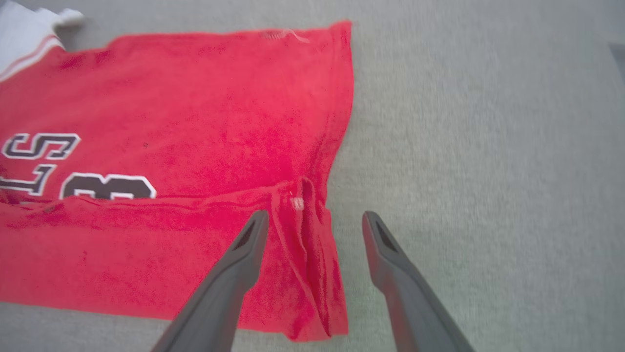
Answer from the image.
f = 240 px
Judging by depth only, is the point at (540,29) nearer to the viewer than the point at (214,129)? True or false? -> False
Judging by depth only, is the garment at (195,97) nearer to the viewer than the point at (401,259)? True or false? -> False
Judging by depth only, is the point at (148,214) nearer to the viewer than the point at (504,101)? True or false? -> True
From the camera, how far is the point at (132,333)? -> About 0.164 m
